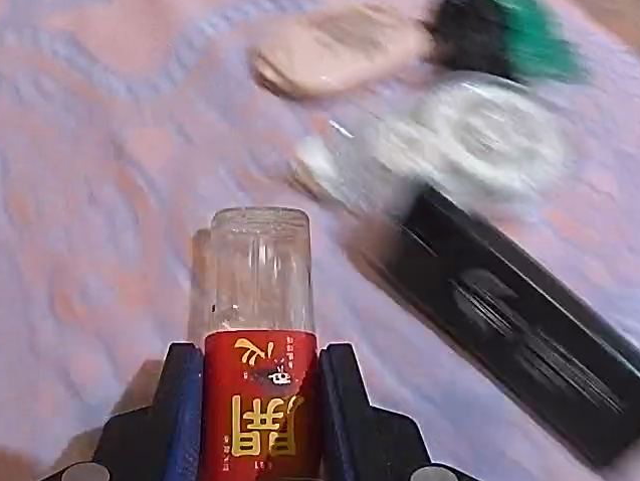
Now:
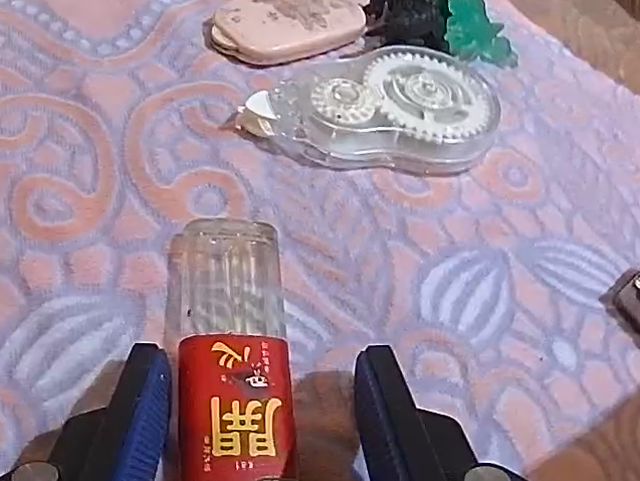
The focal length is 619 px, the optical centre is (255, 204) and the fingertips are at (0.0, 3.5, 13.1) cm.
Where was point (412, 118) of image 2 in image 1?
[481, 163]
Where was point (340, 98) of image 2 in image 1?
[402, 144]
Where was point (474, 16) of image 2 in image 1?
[540, 31]
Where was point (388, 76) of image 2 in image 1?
[453, 115]
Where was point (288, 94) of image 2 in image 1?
[348, 143]
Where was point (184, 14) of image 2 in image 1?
[227, 44]
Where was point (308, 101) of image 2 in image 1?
[369, 149]
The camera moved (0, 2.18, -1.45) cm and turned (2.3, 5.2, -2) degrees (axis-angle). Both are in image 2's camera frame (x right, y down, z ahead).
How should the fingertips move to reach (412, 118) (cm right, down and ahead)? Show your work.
Match in image 1: (481, 163)
Lens distortion: small
With the camera's turn undone = (481, 163) rotated by (-2.3, -5.2, 2) degrees = (420, 195)
Parallax in y = 195 − 118 = 77 px
Pixels from centre = 195 − 204 = -9 px
Depth = (focal length × move down − pixels from centre × move ahead) / parallax = (619 × 2.18 − (-9) × (-1.45)) / 77 = (1349.42 − 13.05) / 77 = 1336.37 / 77 = 17.4 cm
Right of the camera = (x − centre x) × depth / focal length = (412 − 255) × 17.4 / 619 = 4.4 cm
Down from the camera = (y − centre y) × depth / focal length = (118 − 204) × 17.4 / 619 = -2.4 cm
From the fingertips = (right, down, depth) − fingertips = (4.4, -2.4, 17.4) − (0.0, 3.5, 13.1) = (4.4, -5.9, 4.3) cm
Between the fingers? no
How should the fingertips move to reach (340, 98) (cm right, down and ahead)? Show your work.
Match in image 1: (402, 144)
Lens distortion: small
With the camera's turn undone = (402, 144) rotated by (-2.3, -5.2, 2) degrees = (345, 174)
Parallax in y = 174 − 98 = 76 px
Pixels from centre = 174 − 204 = -30 px
Depth = (focal length × move down − pixels from centre × move ahead) / parallax = (619 × 2.18 − (-30) × (-1.45)) / 76 = (1349.42 − 43.5) / 76 = 1305.92 / 76 = 17.2 cm
Right of the camera = (x − centre x) × depth / focal length = (340 − 255) × 17.2 / 619 = 2.4 cm
Down from the camera = (y − centre y) × depth / focal length = (98 − 204) × 17.2 / 619 = -2.9 cm
From the fingertips = (right, down, depth) − fingertips = (2.4, -2.9, 17.2) − (0.0, 3.5, 13.1) = (2.4, -6.4, 4.1) cm
Between the fingers? no
